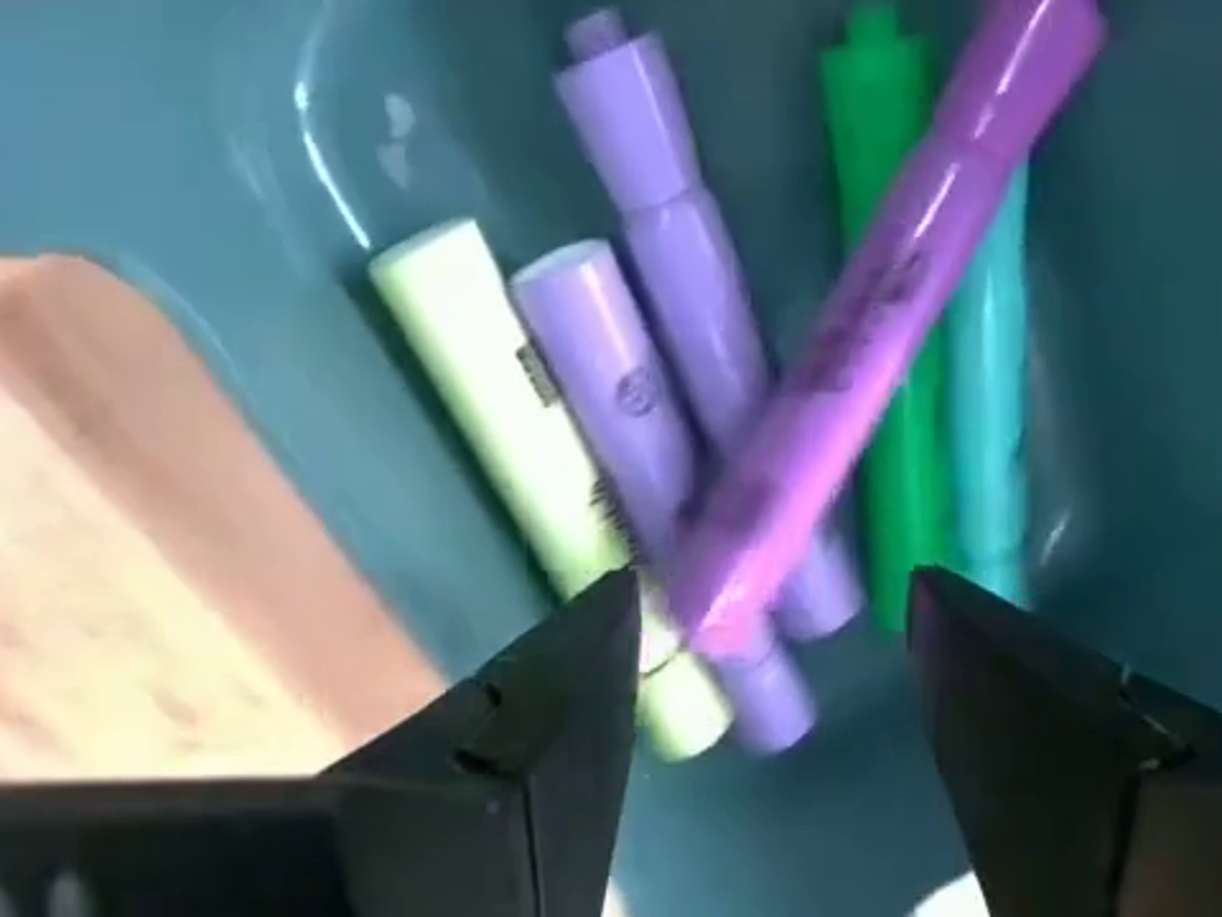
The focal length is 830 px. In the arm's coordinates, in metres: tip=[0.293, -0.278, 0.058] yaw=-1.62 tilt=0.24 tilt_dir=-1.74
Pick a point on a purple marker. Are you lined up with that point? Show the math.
Purple marker: pixel (882, 306)
Where the gripper would land: (695, 457)
Offset right in the image ~ 0.029 m
Offset up in the image ~ 0.029 m
Image right, in the arm's axes = (cos(yaw), sin(yaw)) = (cos(-1.62), sin(-1.62)) = (-0.049, -0.999)
Image up, in the arm's axes = (-sin(yaw), cos(yaw)) = (0.999, -0.049)
Move = offset right * image right + offset up * image up = 0.029 * (-0.049, -0.999) + 0.029 * (0.999, -0.049) = (0.028, -0.030) m
New position = tip + move = (0.293, -0.278) + (0.028, -0.030) = (0.321, -0.308) m
Length of the move = sqrt(0.028**2 + (-0.030)**2) = 0.041 m
Lined up (within 0.02 m)? 0.041 >= 0.02, so no
